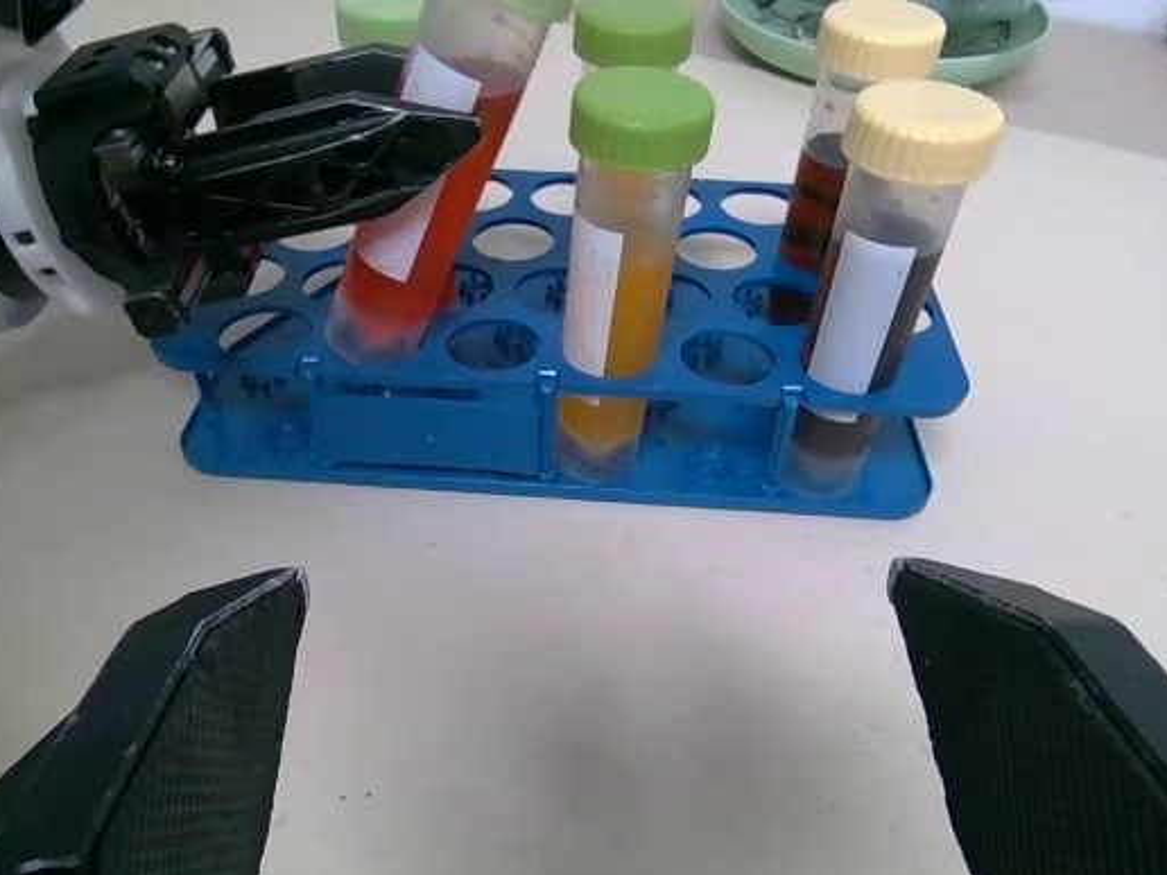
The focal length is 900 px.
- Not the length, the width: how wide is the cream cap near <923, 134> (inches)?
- 1.3 in
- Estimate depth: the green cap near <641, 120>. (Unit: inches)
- 7.8 in
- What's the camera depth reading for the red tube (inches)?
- 8.8 in
